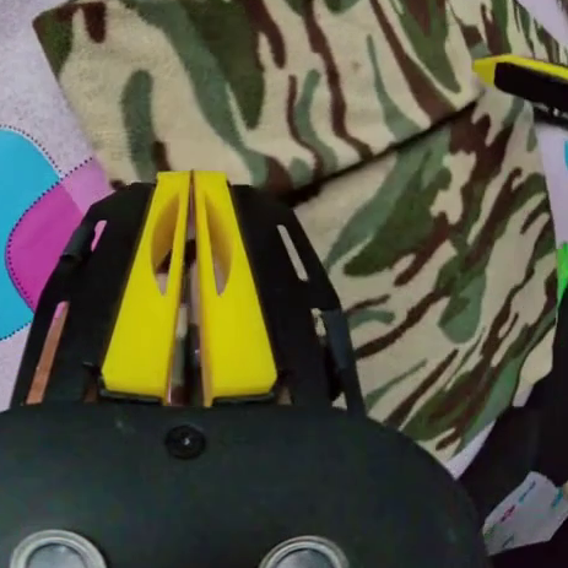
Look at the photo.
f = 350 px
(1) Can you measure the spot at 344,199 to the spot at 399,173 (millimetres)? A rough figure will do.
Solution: 54
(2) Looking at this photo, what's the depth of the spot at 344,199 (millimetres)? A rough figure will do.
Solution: 239
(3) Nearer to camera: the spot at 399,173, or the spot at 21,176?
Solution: spot at 21,176
